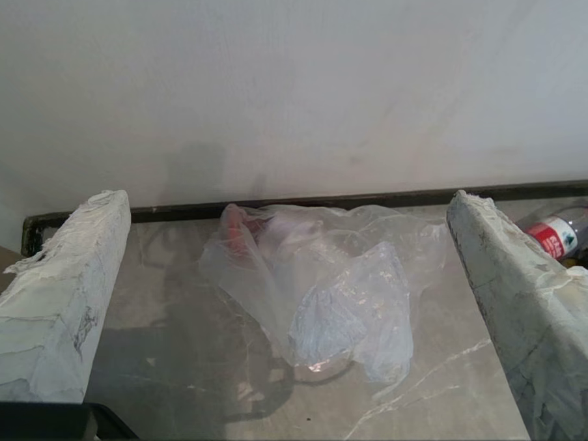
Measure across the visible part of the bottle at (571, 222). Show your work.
Physical size ≈ 5.6 cm
Endpoints: (564, 209), (582, 242)
Apparent size = √((582 − 564)² + (242 − 209)²) = 38 px
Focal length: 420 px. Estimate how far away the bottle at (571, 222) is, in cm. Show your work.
Depth = focal length × physical size / apparent size = 420 × 5.6 / 38 = 61.9 cm
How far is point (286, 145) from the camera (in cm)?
53.5
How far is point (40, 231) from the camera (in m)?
0.743
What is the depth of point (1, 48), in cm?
35.9
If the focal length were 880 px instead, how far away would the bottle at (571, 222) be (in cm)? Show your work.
Depth = focal length × physical size / apparent size = 880 × 5.6 / 38 = 129.7 cm
